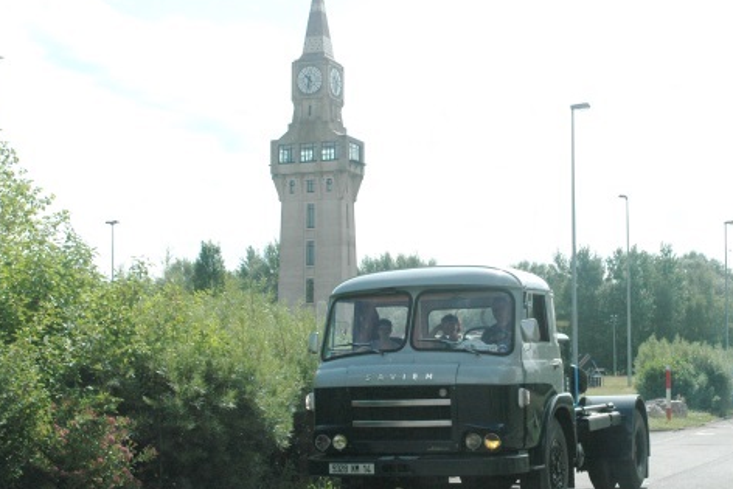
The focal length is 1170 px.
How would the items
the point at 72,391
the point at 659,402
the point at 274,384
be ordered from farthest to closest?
1. the point at 659,402
2. the point at 274,384
3. the point at 72,391

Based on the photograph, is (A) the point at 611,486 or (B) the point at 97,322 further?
(A) the point at 611,486

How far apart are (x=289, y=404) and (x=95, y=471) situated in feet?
11.7

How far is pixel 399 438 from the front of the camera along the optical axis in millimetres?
12171

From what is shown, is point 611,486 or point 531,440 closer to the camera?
point 531,440

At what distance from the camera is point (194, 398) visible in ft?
42.2

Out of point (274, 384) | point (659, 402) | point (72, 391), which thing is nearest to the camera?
point (72, 391)

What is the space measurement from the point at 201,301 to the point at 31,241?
2325 millimetres

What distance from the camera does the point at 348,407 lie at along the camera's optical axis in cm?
1245

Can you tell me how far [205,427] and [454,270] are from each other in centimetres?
325

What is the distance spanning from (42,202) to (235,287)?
14.9 metres

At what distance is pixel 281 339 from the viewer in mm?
15816

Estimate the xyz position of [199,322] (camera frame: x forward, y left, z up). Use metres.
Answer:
(13.91, 1.97, -0.92)

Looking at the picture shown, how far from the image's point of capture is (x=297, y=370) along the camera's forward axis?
15450mm

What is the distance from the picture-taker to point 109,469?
11.4 metres

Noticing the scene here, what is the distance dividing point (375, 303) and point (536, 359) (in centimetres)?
191

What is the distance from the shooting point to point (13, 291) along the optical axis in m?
12.0

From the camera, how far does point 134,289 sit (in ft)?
45.3

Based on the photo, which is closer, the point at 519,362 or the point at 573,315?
the point at 519,362

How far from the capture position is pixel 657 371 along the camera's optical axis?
42.2 m

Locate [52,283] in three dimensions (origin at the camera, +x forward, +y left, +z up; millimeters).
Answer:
(12353, 3281, -406)

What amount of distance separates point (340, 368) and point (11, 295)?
11.5 ft

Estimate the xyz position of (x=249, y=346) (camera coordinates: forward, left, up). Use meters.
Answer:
(14.23, 1.42, -1.24)
